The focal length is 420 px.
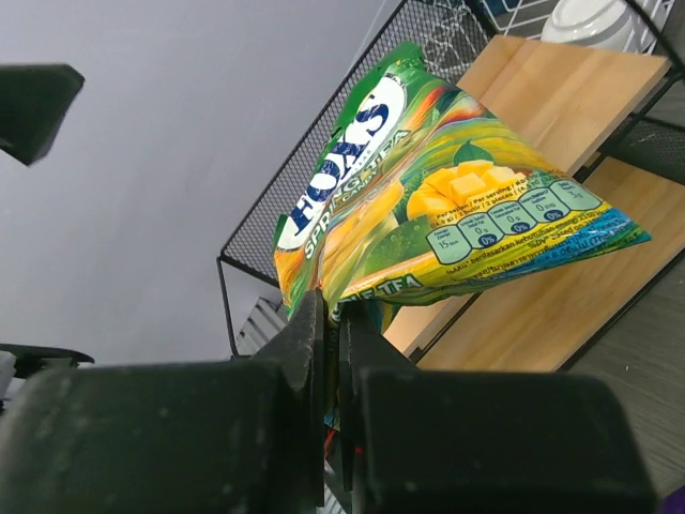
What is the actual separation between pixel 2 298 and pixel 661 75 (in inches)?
30.16

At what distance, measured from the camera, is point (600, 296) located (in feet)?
1.121

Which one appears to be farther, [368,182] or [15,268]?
[15,268]

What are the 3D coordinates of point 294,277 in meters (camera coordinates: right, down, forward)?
(-0.022, 0.010, 0.188)

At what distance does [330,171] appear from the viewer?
200mm

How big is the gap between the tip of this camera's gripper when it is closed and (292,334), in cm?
4.8

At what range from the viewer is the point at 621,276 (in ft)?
1.104

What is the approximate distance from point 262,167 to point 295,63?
0.176m

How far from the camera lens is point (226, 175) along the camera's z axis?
679 millimetres

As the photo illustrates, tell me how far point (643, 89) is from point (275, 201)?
0.261 metres

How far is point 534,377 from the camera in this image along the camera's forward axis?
0.110ft

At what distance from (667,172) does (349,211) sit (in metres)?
0.316

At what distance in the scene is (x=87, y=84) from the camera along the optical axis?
55.5cm

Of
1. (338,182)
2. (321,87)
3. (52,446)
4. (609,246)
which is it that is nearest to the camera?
(52,446)

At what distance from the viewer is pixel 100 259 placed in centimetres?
63.2

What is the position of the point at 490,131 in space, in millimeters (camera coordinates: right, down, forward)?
(45, -38, 128)

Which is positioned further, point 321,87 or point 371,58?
point 321,87

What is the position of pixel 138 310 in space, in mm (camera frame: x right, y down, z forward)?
(-337, 88, 683)

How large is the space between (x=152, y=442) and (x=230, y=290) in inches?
29.59

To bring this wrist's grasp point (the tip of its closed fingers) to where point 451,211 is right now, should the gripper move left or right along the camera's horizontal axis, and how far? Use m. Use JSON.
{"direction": "right", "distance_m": 0.031}

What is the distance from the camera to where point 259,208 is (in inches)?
13.94

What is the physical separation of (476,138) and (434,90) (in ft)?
0.150

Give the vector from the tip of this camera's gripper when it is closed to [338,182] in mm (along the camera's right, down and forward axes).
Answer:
(0, -51, 41)

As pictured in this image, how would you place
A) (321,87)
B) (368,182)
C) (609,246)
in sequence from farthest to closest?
(321,87), (368,182), (609,246)

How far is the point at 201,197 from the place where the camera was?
0.672m

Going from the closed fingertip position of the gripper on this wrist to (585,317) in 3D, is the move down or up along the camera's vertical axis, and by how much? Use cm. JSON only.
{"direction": "down", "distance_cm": 3.2}

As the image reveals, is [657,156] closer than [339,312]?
No
